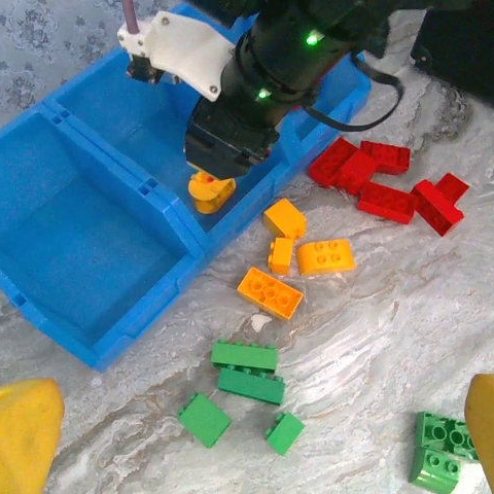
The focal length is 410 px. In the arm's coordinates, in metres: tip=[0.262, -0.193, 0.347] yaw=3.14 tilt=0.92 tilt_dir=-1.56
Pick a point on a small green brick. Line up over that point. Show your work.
Small green brick: at (261, 386)
Where the gripper would land: (268, 440)
Offset right in the picture ≈ -0.006 m
Offset up in the picture ≈ 0.047 m
Picture right, in the arm's axes = (cos(yaw), sin(yaw)) = (cos(3.14), sin(3.14)) = (-1.000, 0.002)
Picture up, in the arm's axes = (-sin(yaw), cos(yaw)) = (-0.002, -1.000)
Move = offset right · picture right + offset up · picture up = -0.006 · (-1.000, 0.002) + 0.047 · (-0.002, -1.000) = (0.006, -0.047) m
New position = tip + move = (0.262, -0.193) + (0.006, -0.047) = (0.268, -0.240) m
Distance to move = √(0.006² + (-0.047)²) = 0.047 m
Lined up before moving (within 0.02 m)? 0.047 ≥ 0.02, so no
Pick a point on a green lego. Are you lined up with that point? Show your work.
Green lego: at (202, 417)
Where the gripper would land: (268, 440)
Offset right in the picture ≈ -0.061 m
Offset up in the picture ≈ 0.020 m
Picture right, in the arm's axes = (cos(yaw), sin(yaw)) = (cos(3.14), sin(3.14)) = (-1.000, 0.002)
Picture up, in the arm's axes = (-sin(yaw), cos(yaw)) = (-0.002, -1.000)
Move = offset right · picture right + offset up · picture up = -0.061 · (-1.000, 0.002) + 0.020 · (-0.002, -1.000) = (0.061, -0.020) m
New position = tip + move = (0.262, -0.193) + (0.061, -0.020) = (0.323, -0.213) m
Distance to move = √(0.061² + (-0.020)²) = 0.064 m
Lined up (within 0.02 m)? 0.064 ≥ 0.02, so no
